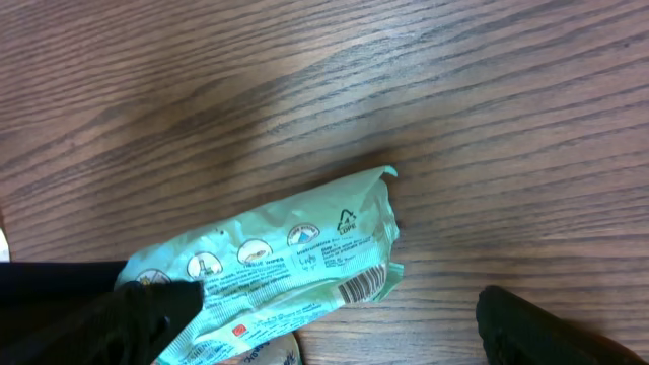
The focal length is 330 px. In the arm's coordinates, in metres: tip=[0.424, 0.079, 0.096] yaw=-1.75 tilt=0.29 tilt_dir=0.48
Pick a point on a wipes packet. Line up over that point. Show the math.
Wipes packet: at (289, 262)
Going straight down, the gripper lands at: (339, 249)
Offset right in the picture ≈ -0.019 m
Offset up in the picture ≈ -0.003 m
Picture right, in the arm's axes = (cos(yaw), sin(yaw)) = (cos(-1.75), sin(-1.75)) = (-0.178, -0.984)
Picture up, in the arm's axes = (-sin(yaw), cos(yaw)) = (0.984, -0.178)
Move = offset right × picture right + offset up × picture up = -0.019 × (-0.178, -0.984) + (-0.003) × (0.984, -0.178) = (0.000, 0.019) m
New position = tip + move = (0.424, 0.079) + (0.000, 0.019) = (0.424, 0.098) m
Distance to move = √(0.000² + 0.019²) = 0.019 m
Already lined up (within 0.02 m)? 0.019 < 0.02, so yes
